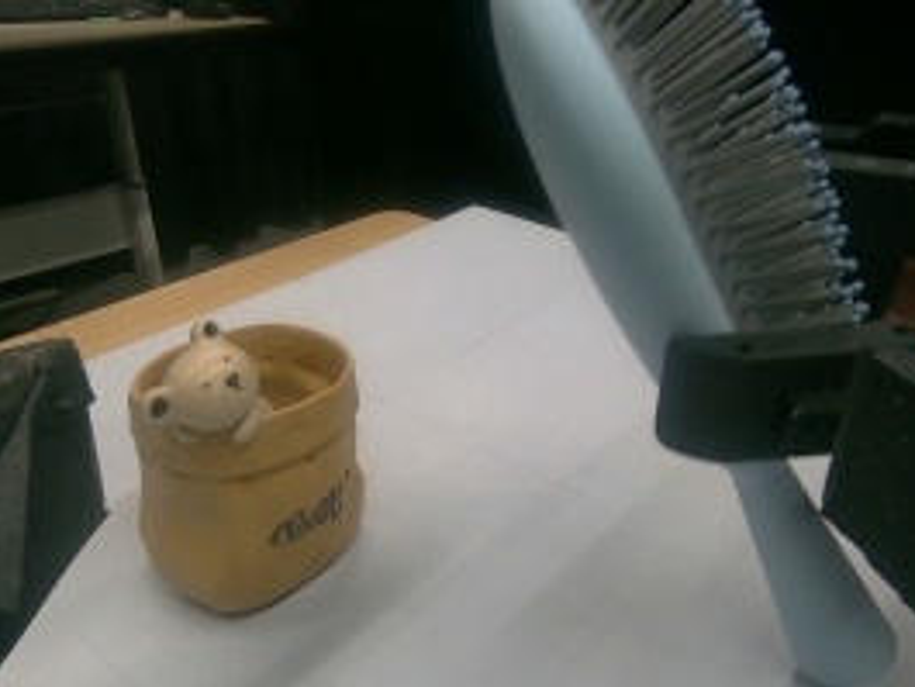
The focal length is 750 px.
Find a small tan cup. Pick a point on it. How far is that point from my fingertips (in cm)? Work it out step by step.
Where the fingertips would meet: at (459, 383), depth ≈ 10.8 cm
Small tan cup: at (257, 467), depth ≈ 23.9 cm
Ahead = object depth - fingertip depth = 23.9 - 10.8 = 13.1 cm
Right of the fingertips ≈ -5.8 cm
Down from the fingertips ≈ 2.1 cm
Total distance = √(ahead² + right² + down²) = √(13.1² + (-5.8)² + 2.1²) = 14.5 cm
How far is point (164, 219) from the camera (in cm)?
211.2
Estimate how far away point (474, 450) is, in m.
0.35
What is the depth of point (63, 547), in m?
0.08
